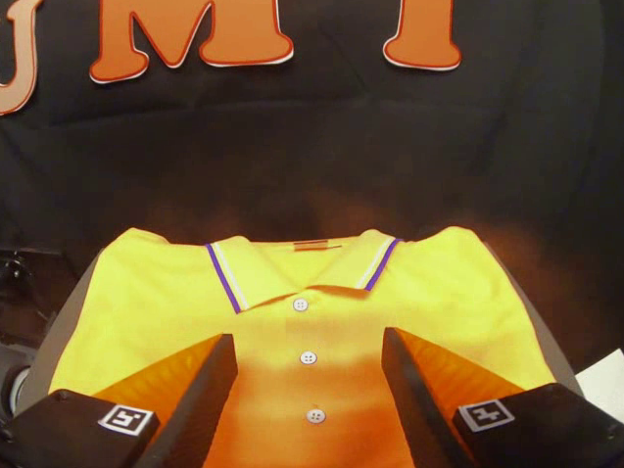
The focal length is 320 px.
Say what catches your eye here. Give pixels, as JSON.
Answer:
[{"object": "white sheet", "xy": [615, 387]}, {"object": "yellow polo shirt", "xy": [302, 317]}]

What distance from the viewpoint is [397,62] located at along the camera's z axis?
1.599 ft

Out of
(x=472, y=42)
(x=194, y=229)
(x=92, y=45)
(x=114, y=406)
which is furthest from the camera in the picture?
(x=194, y=229)

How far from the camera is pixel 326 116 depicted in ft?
1.80

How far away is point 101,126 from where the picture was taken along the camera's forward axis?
1.658 ft

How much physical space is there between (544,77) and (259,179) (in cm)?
70.3

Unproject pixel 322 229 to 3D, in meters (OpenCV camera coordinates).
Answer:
(0.024, -0.011, 0.720)

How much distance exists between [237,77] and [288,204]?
0.31m

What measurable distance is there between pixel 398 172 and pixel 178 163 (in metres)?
0.45

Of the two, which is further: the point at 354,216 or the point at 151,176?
the point at 354,216

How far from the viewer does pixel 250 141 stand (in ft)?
1.87

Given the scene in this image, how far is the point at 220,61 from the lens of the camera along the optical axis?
1.502ft

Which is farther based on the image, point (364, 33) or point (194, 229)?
point (194, 229)

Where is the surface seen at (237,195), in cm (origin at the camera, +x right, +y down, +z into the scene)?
(-15.3, -9.0, 64.4)

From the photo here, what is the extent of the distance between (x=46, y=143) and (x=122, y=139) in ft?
0.72

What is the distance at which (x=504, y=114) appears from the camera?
560 millimetres

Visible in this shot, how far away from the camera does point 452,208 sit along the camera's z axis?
0.71 meters

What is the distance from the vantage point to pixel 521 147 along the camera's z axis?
2.009 feet
